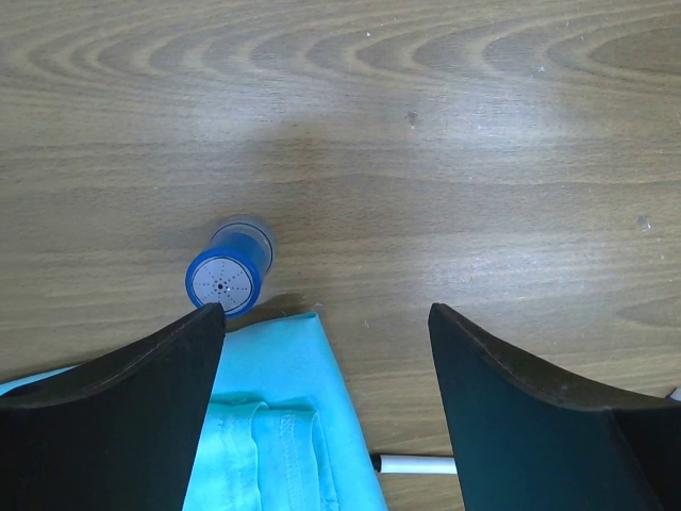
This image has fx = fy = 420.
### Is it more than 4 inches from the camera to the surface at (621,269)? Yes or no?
yes

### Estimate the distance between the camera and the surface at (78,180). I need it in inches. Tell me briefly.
It's roughly 7.7 inches from the lens.

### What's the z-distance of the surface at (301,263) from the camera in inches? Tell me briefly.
8.7 inches or so.

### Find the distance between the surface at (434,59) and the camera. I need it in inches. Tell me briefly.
Close to 7.9 inches.

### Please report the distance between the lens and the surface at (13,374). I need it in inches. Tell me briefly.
About 8.5 inches from the camera.

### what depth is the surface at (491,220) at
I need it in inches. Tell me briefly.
Somewhere near 8.9 inches.

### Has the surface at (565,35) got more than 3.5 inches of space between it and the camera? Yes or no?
yes

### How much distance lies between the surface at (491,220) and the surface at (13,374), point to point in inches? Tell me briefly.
~10.5 inches

